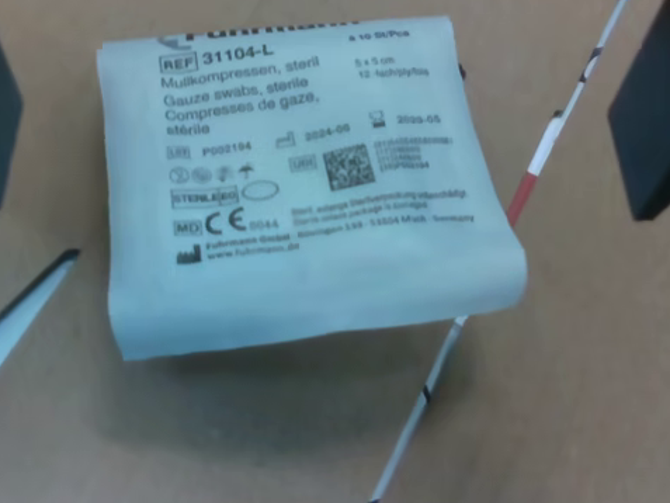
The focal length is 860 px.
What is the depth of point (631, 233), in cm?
18.3
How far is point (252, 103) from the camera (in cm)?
16.6
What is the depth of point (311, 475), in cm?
16.1
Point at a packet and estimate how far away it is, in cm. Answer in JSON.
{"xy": [302, 184], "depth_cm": 15.7}
